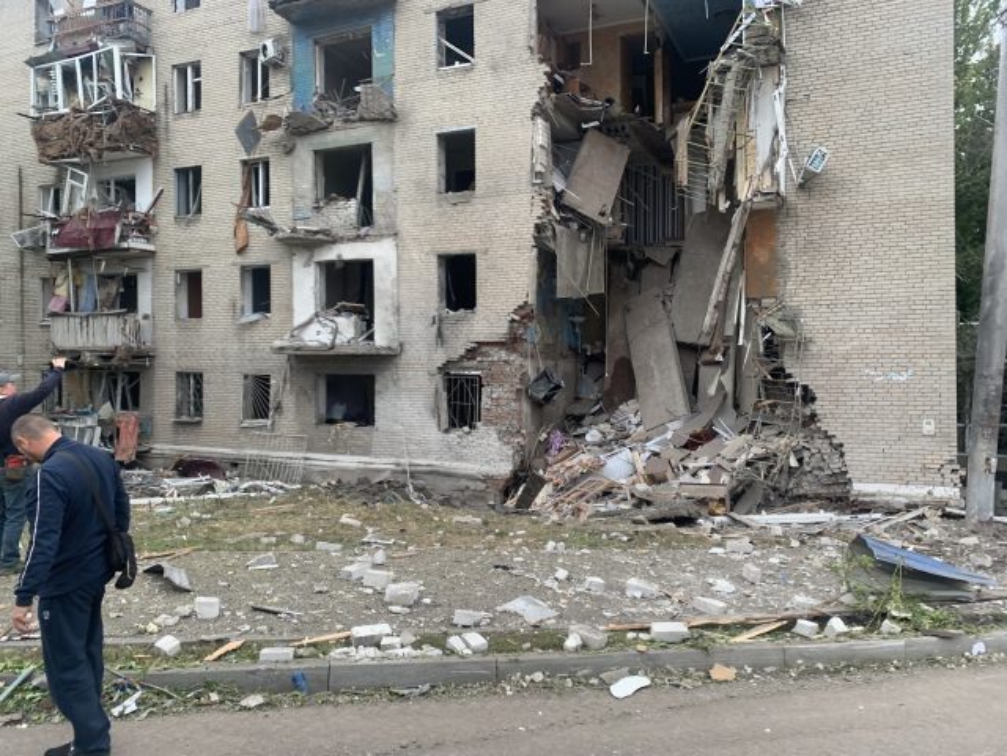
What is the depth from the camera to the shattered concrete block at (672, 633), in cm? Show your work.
Edge pixels: (649, 632), (690, 632)
True size across the line of sight ≈ 31.6 cm
Size in pixels = 690 - 649 = 41 px
Focal length ≈ 740 px
Depth = focal length · true size / size in pixels = 740 · 31.6 / 41 = 570.3 cm
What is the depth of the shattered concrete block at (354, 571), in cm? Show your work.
Edge pixels: (340, 570), (370, 570)
True size across the line of sight ≈ 29.9 cm
Size in pixels = 370 - 340 = 30 px
Depth = focal length · true size / size in pixels = 740 · 29.9 / 30 = 737.5 cm
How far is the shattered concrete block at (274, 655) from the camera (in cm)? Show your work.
Edge pixels: (258, 655), (294, 654)
True size across the line of sight ≈ 25.6 cm
Size in pixels = √((294 - 258)² + (655 - 654)²) = 36 px
Depth = focal length · true size / size in pixels = 740 · 25.6 / 36 = 526.2 cm
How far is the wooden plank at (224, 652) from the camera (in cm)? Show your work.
Edge pixels: (203, 660), (244, 640)
True size across the line of sight ≈ 34.1 cm
Size in pixels = √((244 - 203)² + (660 - 640)²) = 46 px
Depth = focal length · true size / size in pixels = 740 · 34.1 / 46 = 548.6 cm
